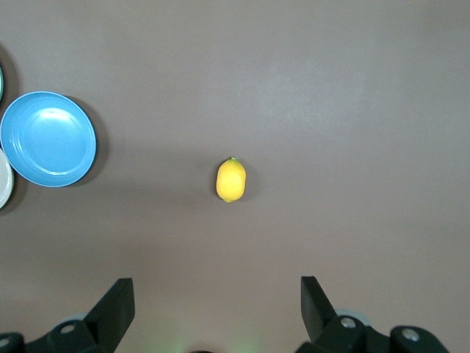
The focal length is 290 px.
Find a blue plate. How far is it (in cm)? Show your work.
Pixel: (48, 137)
Opposite edges: (12, 103), (83, 174)
Size in the image = √((83 − 12)² + (174 − 103)²) = 100 px
Physical size ≈ 19.9 cm
Depth = focal length × physical size / size in the image = 290 × 19.9 / 100 = 57.7 cm
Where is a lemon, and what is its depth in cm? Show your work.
Pixel: (230, 174)
Opposite edges: (228, 202), (233, 157)
Size in the image = √((233 − 228)² + (202 − 157)²) = 45 px
Physical size ≈ 9.3 cm
Depth = focal length × physical size / size in the image = 290 × 9.3 / 45 = 59.9 cm
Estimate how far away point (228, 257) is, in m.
0.660
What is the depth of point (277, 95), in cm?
59.0
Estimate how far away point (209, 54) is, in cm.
57.7
